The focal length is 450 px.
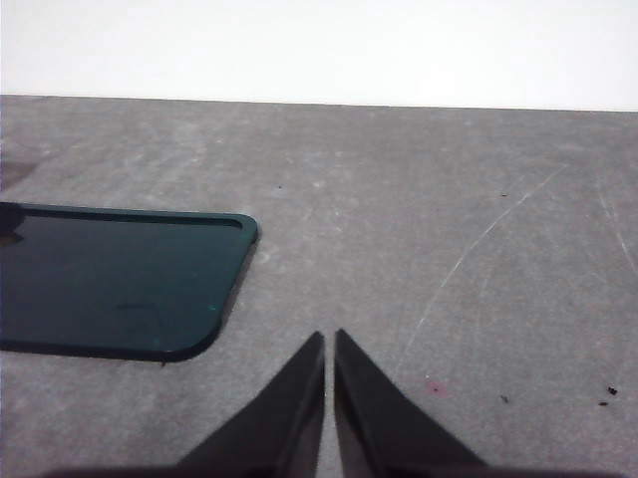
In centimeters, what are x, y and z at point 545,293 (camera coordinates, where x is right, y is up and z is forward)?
(15.5, -3.9, 32.0)

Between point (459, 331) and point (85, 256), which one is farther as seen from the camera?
point (85, 256)

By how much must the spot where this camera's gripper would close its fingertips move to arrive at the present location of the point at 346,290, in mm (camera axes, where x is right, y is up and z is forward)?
(13, -8, 199)

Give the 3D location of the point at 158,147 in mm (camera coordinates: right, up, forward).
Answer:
(-204, 109, 544)

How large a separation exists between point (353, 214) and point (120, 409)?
0.25m

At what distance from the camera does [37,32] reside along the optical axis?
67.0 cm

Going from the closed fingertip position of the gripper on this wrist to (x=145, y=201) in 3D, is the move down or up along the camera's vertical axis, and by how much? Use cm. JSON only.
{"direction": "up", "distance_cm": 6.4}

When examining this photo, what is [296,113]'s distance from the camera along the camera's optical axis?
65.8 cm

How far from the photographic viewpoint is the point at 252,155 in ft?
1.72

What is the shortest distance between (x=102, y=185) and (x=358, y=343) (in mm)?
327

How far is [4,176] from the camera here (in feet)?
1.56

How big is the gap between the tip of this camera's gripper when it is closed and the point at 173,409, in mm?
156

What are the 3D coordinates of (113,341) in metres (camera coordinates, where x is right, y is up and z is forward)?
(-0.130, -0.063, 0.276)

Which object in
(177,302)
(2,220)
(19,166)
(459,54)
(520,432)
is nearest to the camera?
(520,432)

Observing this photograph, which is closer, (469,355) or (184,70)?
(469,355)

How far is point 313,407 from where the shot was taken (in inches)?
3.72

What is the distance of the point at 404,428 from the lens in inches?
2.97

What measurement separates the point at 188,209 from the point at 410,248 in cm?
20.7

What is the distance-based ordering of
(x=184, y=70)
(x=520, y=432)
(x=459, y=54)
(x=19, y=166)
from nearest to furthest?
(x=520, y=432) < (x=19, y=166) < (x=459, y=54) < (x=184, y=70)

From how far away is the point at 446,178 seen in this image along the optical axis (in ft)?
1.56

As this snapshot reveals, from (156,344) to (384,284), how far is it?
0.519 ft

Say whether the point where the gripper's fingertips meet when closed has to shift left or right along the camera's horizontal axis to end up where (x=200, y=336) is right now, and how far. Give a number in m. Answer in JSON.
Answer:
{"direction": "left", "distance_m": 0.079}

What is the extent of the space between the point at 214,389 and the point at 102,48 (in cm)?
62.5

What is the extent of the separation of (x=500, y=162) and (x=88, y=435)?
46.4 cm

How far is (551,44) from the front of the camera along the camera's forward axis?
2.028 feet

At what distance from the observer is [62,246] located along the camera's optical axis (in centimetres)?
36.4
